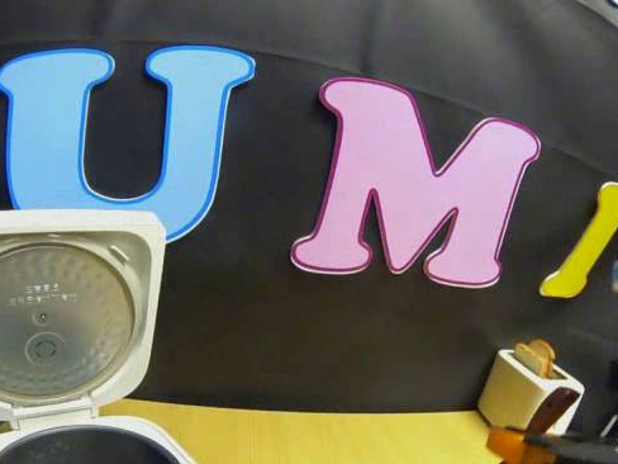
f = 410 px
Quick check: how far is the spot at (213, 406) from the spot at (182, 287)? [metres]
0.286 metres
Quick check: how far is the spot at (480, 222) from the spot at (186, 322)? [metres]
0.497 metres
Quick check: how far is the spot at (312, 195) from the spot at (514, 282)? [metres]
0.415 metres
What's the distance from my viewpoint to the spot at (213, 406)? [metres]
0.660 metres
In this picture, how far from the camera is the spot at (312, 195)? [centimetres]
55.5 centimetres
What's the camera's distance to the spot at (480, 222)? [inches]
24.1 inches
